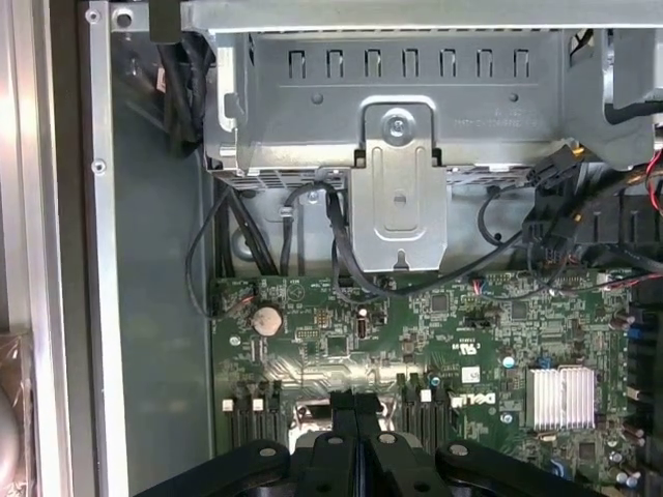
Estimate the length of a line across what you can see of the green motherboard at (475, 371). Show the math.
Actual size ≈ 30.5 cm
Endpoints: (213, 348), (624, 385)
Size in pixels = √((624 − 213)² + (385 − 348)²) = 413 px
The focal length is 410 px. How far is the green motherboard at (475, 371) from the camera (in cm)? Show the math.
Distance from the camera = focal length × actual size ÷ size in pixels = 410 × 30.5 ÷ 413 = 30.3 cm
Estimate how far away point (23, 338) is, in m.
0.31
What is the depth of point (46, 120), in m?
0.30
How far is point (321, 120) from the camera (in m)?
0.21
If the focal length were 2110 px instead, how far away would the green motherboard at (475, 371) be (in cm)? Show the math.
Distance from the camera = focal length × actual size ÷ size in pixels = 2110 × 30.5 ÷ 413 = 155.8 cm
